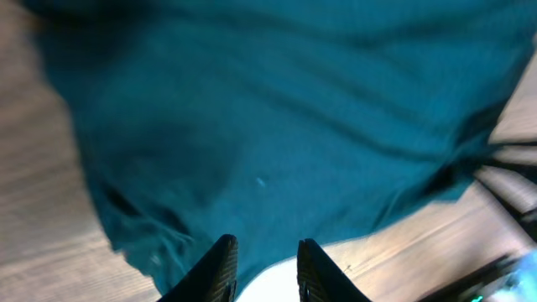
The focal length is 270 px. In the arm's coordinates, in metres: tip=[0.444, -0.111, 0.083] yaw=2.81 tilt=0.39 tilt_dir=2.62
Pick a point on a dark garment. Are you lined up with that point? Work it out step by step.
Dark garment: pixel (282, 117)
Spot straight below the gripper: (213, 137)
Gap right in the image ≈ 0.045 m
Gap up in the image ≈ 0.006 m
Image right, in the arm's axes = (cos(yaw), sin(yaw)) = (cos(2.81), sin(2.81)) = (-0.946, 0.326)
Image up, in the arm's axes = (-sin(yaw), cos(yaw)) = (-0.326, -0.946)
Move = gap right × image right + gap up × image up = 0.045 × (-0.946, 0.326) + 0.006 × (-0.326, -0.946) = (-0.045, 0.009) m
Target = tip + move = (0.444, -0.111) + (-0.045, 0.009) = (0.399, -0.102) m
Distance to move = √((-0.045)² + 0.009²) = 0.046 m
Lined up (within 0.02 m)? 0.046 ≥ 0.02, so no
